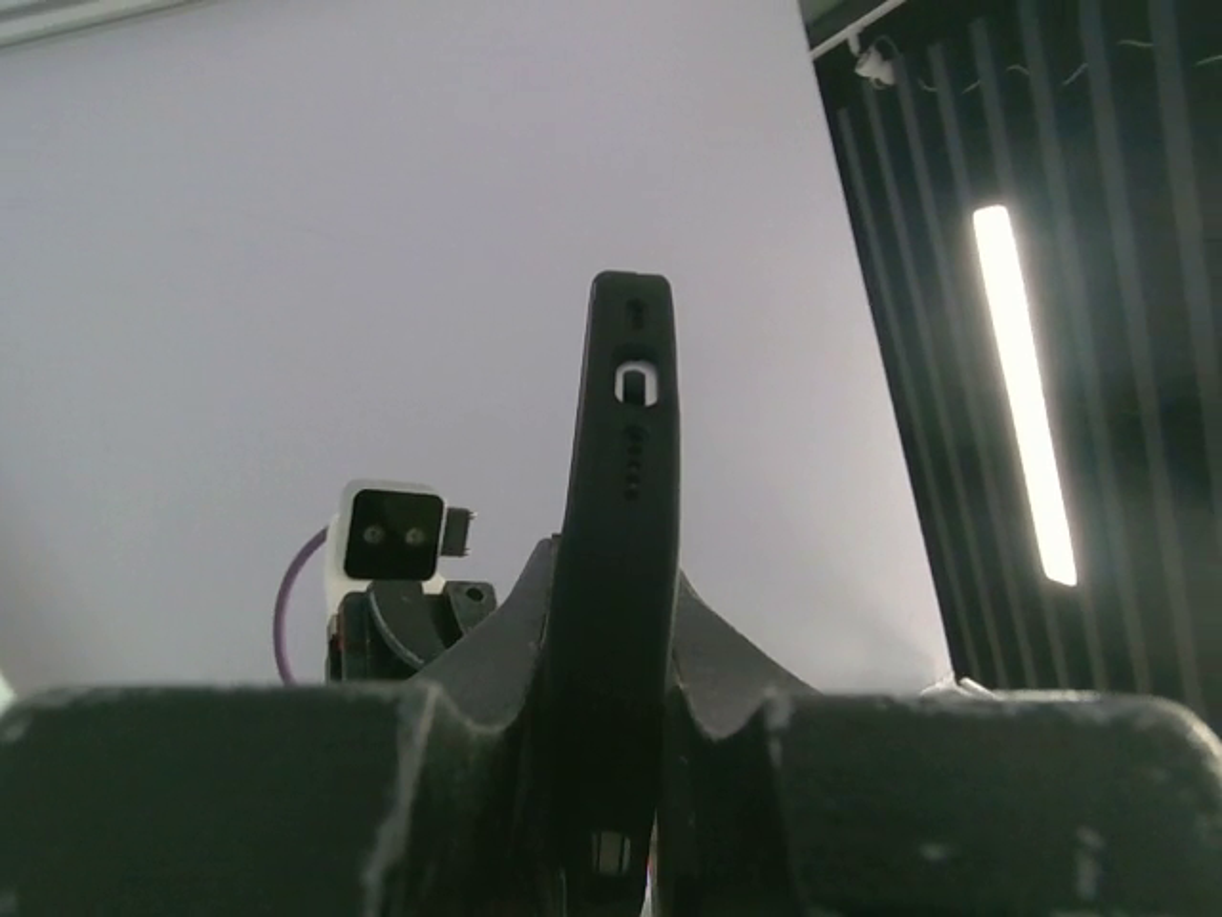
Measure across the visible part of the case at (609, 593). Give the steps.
Real size: about 1.4 cm
Edges: (551, 589), (675, 599)
Size in the image = sqrt((675 - 551)^2 + (599 - 589)^2) = 124 px
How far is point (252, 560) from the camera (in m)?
0.73
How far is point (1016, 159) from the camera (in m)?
2.07
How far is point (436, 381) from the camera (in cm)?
75.8
